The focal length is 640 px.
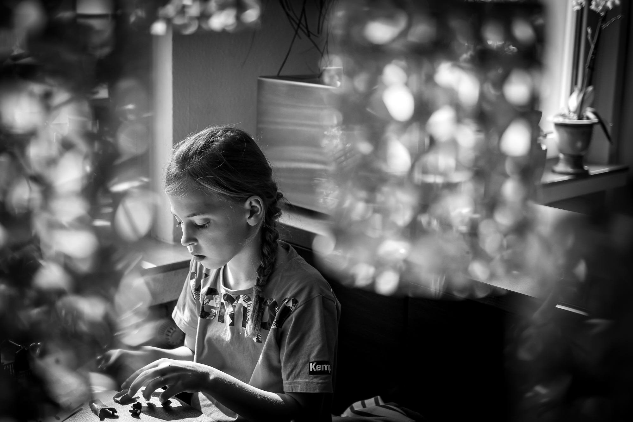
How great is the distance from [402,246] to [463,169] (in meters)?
0.17

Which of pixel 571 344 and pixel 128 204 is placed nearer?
pixel 571 344

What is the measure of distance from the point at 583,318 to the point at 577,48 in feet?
2.65

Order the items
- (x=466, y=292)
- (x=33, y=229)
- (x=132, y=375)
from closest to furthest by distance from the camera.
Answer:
(x=132, y=375)
(x=466, y=292)
(x=33, y=229)

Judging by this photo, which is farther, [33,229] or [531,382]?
[33,229]

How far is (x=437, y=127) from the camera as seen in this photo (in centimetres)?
105

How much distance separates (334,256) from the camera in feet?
3.77

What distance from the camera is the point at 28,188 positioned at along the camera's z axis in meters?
1.14

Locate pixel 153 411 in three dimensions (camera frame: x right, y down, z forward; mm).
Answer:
(-202, 247, 793)

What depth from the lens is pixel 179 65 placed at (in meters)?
1.25

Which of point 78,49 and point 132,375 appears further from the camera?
point 78,49

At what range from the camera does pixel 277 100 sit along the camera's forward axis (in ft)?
4.31

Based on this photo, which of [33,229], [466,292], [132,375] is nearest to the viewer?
[132,375]

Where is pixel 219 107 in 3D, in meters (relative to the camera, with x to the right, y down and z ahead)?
(-0.20, -0.21, 1.33)

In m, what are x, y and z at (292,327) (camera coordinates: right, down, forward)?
(-0.03, 0.15, 0.85)

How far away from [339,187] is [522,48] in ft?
1.34

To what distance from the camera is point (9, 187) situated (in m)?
1.12

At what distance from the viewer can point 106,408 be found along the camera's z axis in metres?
0.78

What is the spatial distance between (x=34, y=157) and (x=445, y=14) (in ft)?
2.43

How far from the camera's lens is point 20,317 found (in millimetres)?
1151

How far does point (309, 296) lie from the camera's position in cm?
86

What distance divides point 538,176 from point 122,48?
0.79 meters

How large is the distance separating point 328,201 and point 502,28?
45 centimetres
